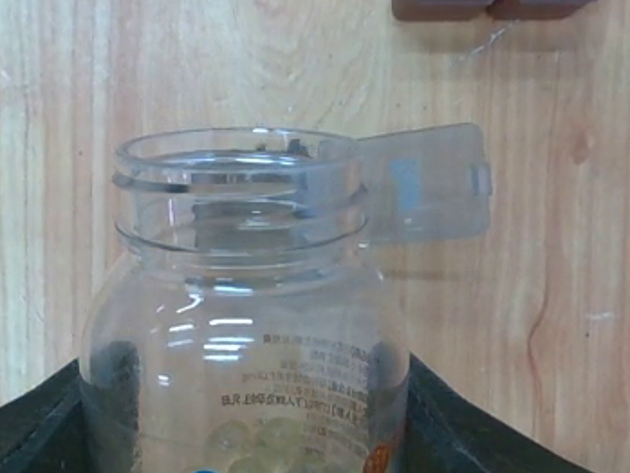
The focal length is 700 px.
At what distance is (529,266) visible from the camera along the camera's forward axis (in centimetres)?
21.4

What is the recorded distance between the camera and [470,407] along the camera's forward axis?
4.12 inches

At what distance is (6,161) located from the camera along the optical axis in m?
0.20

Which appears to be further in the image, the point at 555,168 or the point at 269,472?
the point at 555,168

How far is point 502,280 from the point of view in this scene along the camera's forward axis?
0.21 m

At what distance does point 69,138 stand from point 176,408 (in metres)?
0.13

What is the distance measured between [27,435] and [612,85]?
0.19 meters

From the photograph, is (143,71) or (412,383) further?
(143,71)

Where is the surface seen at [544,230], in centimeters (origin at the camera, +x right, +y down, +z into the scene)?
(6.9, -0.2, 21.4)

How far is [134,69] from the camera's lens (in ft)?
0.67

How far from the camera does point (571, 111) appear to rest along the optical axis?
216mm

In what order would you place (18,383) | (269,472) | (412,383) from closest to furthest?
(269,472) < (412,383) < (18,383)

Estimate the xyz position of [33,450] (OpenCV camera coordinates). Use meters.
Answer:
(-0.036, 0.027, 0.086)

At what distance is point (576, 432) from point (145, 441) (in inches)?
6.42

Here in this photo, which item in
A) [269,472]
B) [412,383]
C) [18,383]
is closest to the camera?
[269,472]

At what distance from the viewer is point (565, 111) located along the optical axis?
216mm

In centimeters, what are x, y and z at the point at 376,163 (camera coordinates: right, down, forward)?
(1.6, -1.9, 18.2)

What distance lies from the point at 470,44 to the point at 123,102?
0.340 feet

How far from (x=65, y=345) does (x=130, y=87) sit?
7.7 cm

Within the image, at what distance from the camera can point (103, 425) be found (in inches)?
3.83

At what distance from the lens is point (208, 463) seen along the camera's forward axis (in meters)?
0.09

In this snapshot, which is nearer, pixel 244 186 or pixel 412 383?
pixel 244 186

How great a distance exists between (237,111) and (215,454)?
13.5cm
